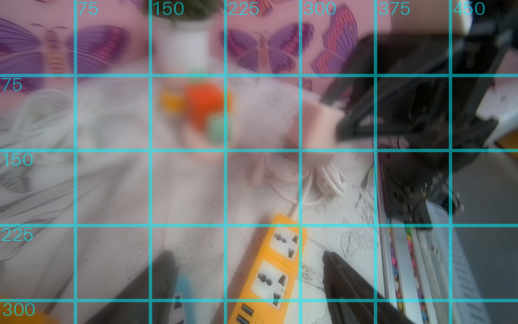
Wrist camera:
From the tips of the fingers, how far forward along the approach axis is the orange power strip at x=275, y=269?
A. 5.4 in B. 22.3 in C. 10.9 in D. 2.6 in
D
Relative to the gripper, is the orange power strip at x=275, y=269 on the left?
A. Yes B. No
B
